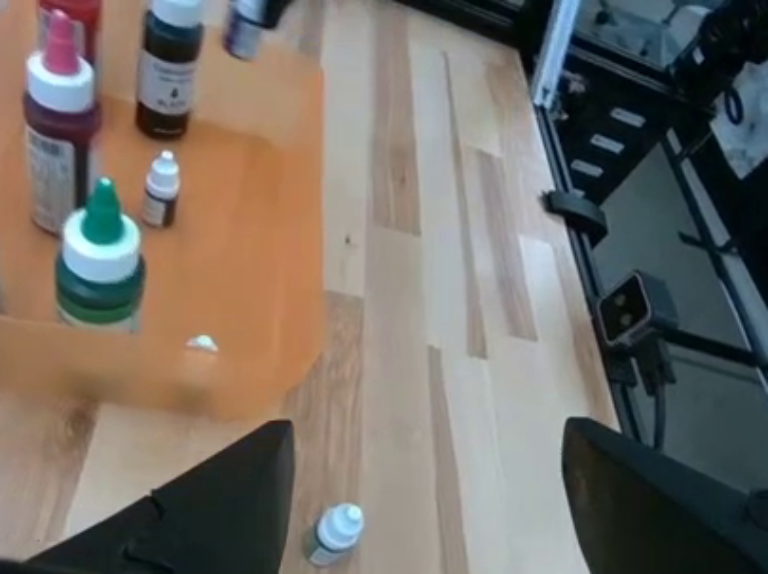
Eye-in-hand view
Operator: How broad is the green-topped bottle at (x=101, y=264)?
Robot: 1.2 in
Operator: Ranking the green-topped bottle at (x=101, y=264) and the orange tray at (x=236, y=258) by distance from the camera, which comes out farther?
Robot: the orange tray
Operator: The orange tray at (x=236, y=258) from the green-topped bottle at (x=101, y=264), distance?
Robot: 6.0 in
